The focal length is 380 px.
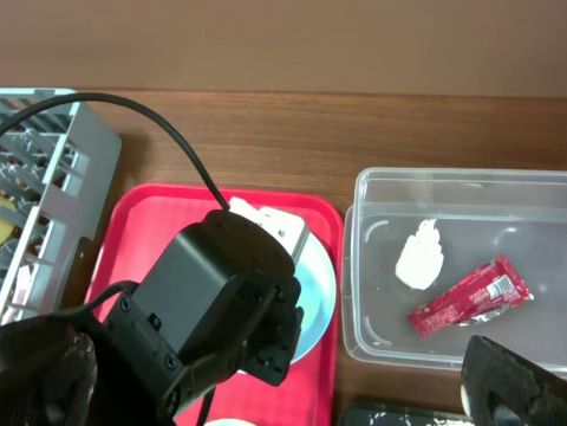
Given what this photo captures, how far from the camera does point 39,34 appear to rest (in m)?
0.520

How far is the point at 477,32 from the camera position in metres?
0.449

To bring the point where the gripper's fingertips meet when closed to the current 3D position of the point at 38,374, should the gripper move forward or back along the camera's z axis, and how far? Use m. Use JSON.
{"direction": "back", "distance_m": 0.022}

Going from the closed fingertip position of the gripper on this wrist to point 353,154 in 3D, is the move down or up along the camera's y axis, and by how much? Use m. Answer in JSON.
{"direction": "up", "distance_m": 0.114}

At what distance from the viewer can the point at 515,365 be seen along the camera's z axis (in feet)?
0.250

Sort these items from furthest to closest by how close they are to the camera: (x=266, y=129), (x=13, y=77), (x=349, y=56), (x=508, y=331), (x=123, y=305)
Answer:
(x=13, y=77) → (x=266, y=129) → (x=349, y=56) → (x=508, y=331) → (x=123, y=305)

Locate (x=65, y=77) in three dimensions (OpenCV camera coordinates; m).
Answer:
(-0.344, -0.214, 0.595)

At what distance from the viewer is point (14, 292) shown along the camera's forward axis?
39.9 cm

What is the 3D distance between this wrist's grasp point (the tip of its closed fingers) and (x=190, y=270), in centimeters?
8.8

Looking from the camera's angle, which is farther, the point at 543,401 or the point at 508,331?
the point at 508,331

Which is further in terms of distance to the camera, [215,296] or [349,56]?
[349,56]

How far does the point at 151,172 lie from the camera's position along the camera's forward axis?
540 mm

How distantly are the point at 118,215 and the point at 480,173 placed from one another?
0.434 metres

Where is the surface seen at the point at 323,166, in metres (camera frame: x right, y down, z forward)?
(0.053, -0.063, 0.520)

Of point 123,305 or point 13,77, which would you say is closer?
point 123,305

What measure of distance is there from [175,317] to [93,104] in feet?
1.770

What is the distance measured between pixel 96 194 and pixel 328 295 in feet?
1.085

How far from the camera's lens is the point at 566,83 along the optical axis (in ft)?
1.659

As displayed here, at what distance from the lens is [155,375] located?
179 mm

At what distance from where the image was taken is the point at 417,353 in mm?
414

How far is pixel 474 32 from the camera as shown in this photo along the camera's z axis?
0.449m

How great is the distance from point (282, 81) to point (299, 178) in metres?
0.151

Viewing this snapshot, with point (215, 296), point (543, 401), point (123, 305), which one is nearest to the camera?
point (543, 401)

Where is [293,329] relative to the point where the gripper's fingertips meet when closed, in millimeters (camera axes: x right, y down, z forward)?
(9, 53, 193)

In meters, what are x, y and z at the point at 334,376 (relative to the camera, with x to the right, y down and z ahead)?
(0.055, 0.176, 0.413)

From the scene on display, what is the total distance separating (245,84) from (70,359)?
53.6 centimetres

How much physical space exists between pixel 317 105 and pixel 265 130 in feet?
0.279
